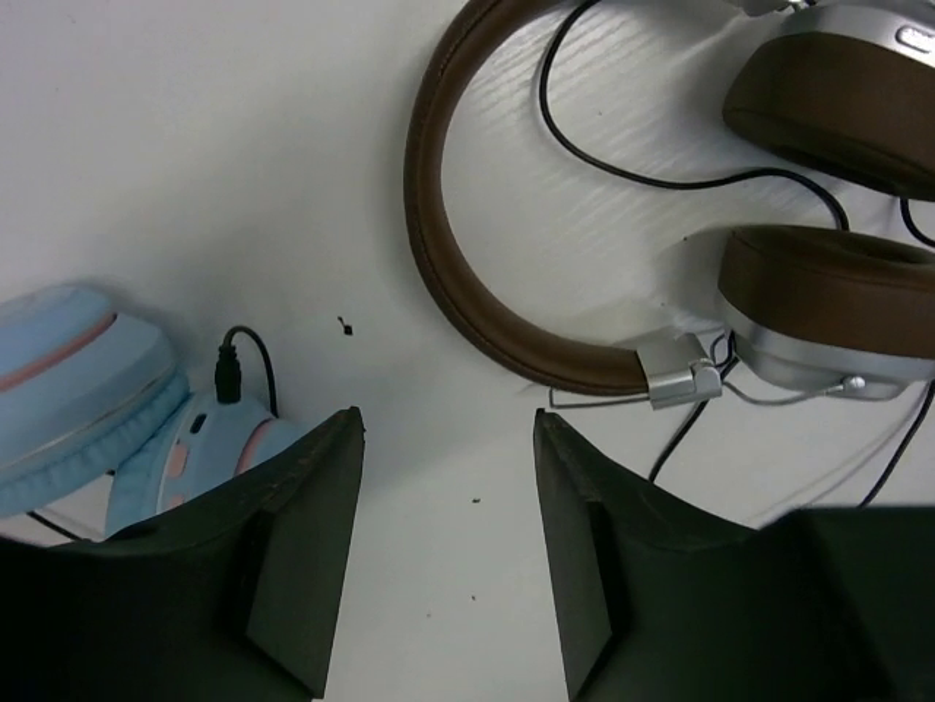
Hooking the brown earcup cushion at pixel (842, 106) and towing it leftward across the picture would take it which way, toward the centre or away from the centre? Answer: toward the centre
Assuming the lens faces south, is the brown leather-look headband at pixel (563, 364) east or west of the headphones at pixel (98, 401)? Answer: west
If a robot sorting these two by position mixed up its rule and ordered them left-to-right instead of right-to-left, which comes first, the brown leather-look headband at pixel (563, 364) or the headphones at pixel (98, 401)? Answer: the headphones
